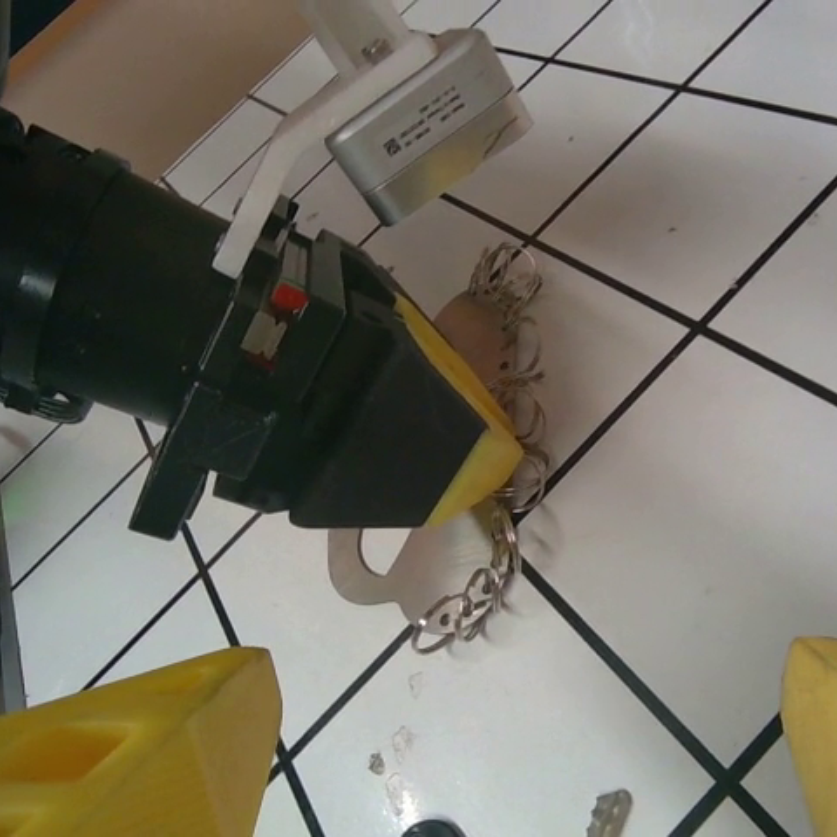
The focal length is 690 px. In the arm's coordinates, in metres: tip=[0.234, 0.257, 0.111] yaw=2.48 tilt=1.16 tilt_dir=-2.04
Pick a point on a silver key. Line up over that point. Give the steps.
Silver key: at (611, 809)
Spot straight below the gripper: (702, 797)
Error right in the image ≈ -0.024 m
Error up in the image ≈ -0.001 m
Image right, in the arm's axes = (cos(yaw), sin(yaw)) = (cos(2.48), sin(2.48)) = (-0.789, 0.614)
Image up, in the arm's axes = (-sin(yaw), cos(yaw)) = (-0.614, -0.789)
Move = error right × image right + error up × image up = -0.024 × (-0.789, 0.614) + (-0.001) × (-0.614, -0.789) = (0.020, -0.014) m
New position = tip + move = (0.234, 0.257) + (0.020, -0.014) = (0.254, 0.243) m
Length of the move = √(0.020² + (-0.014)²) = 0.024 m
Lined up before the move (within 0.02 m)? 0.024 ≥ 0.02, so no
